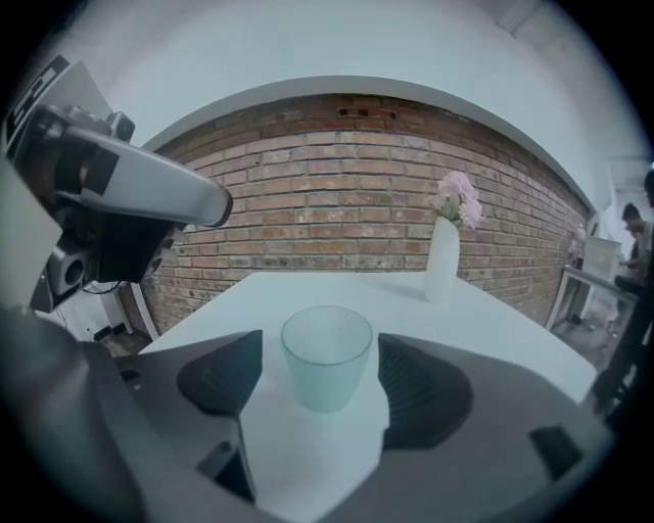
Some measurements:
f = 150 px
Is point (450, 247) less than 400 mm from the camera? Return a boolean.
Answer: True
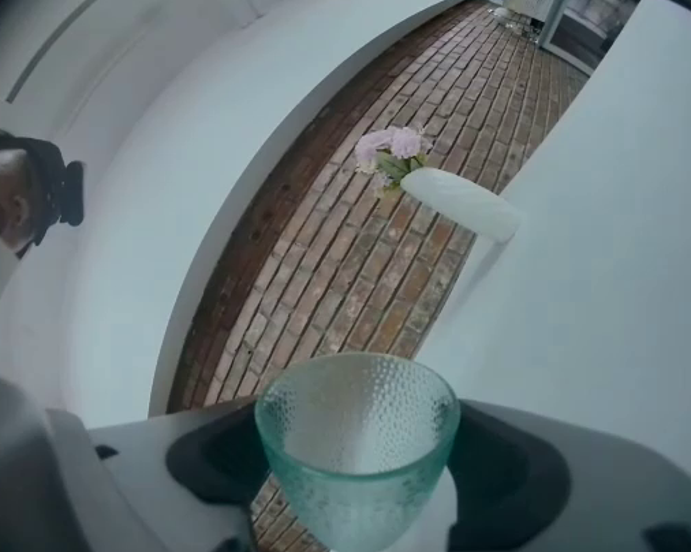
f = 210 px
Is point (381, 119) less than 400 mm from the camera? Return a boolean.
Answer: False
